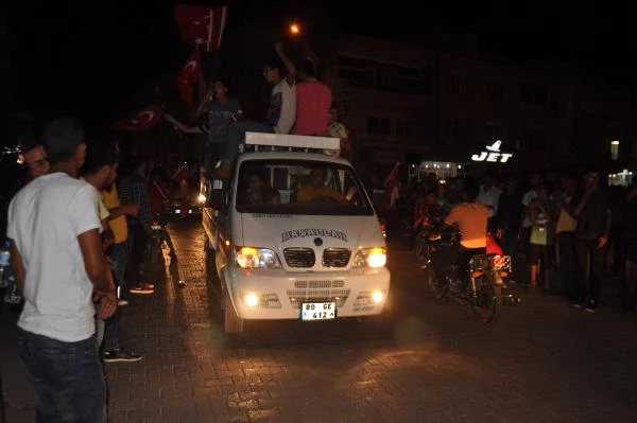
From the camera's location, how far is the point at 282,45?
970cm

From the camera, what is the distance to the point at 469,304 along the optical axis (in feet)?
25.8

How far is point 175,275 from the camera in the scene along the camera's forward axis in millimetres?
9938

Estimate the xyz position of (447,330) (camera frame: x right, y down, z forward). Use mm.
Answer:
(1638, 1510, 7090)

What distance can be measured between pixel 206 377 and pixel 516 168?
36377 mm

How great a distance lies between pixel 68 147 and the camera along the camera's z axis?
291 centimetres

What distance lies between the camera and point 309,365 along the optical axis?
569 centimetres

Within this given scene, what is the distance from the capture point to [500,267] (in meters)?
7.31

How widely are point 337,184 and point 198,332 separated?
2595 millimetres

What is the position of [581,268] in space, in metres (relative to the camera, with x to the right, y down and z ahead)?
(3.92, 0.85, 8.32)

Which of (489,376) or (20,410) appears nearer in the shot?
(20,410)

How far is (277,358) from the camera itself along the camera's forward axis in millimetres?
5848

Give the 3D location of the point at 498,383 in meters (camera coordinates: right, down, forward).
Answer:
(1.71, 1.64, 5.32)

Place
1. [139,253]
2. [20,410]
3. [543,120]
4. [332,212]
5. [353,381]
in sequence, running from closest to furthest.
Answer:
1. [20,410]
2. [353,381]
3. [332,212]
4. [139,253]
5. [543,120]

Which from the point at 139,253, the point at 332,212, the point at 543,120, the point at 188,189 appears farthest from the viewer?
the point at 543,120

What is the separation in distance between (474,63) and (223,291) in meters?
33.6

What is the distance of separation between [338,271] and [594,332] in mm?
3606

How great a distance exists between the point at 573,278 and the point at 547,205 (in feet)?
4.11

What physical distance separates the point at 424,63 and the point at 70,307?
34.4 metres

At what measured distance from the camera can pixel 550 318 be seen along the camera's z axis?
7812 millimetres

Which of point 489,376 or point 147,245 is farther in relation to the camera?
point 147,245

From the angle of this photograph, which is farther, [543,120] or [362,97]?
[543,120]

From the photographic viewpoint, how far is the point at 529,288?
31.5 feet
